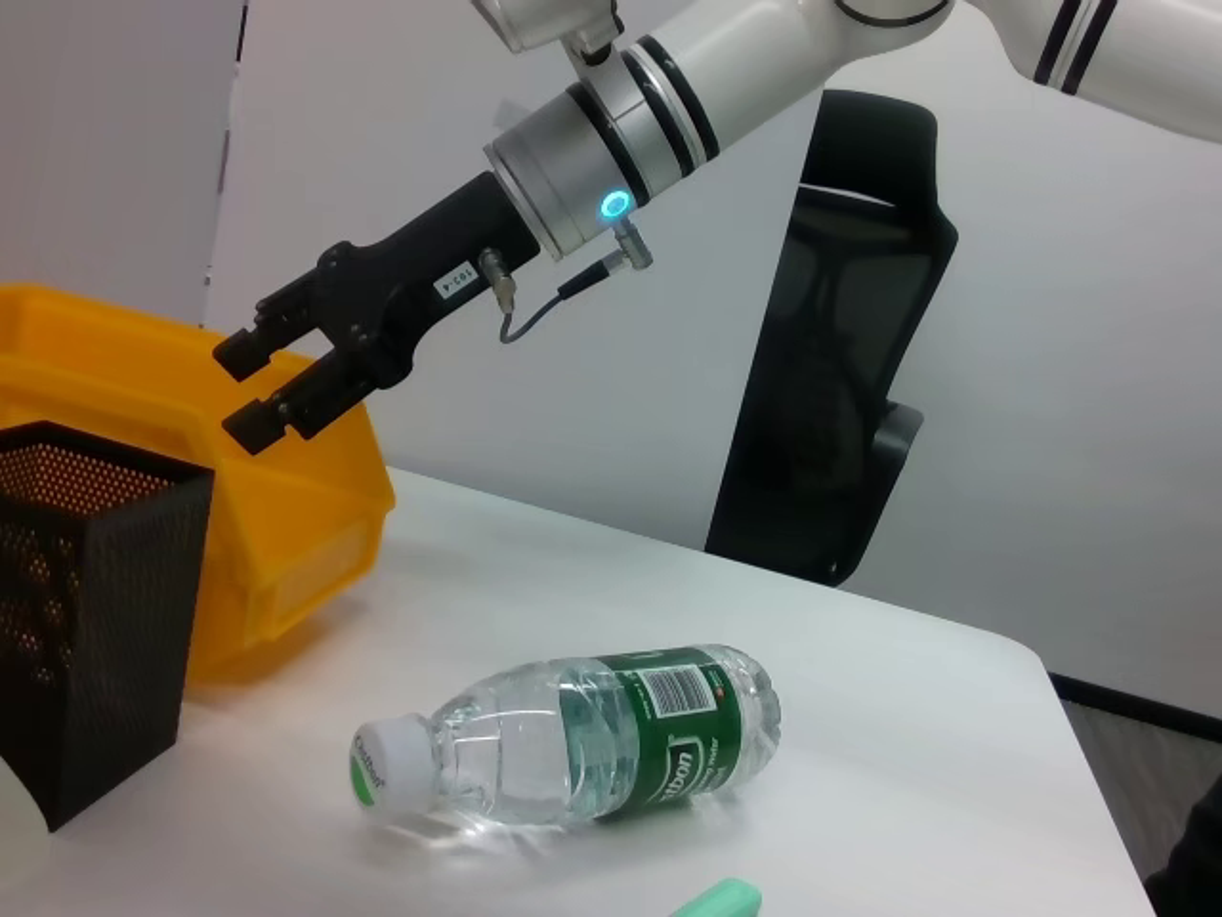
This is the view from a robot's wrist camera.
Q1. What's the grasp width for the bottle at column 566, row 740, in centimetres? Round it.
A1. Around 6 cm.

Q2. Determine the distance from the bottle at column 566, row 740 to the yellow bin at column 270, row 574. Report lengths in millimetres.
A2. Around 138 mm.

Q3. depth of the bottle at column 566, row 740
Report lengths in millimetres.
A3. Around 415 mm.

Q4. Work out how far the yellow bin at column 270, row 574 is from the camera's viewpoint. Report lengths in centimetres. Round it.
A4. Around 46 cm.

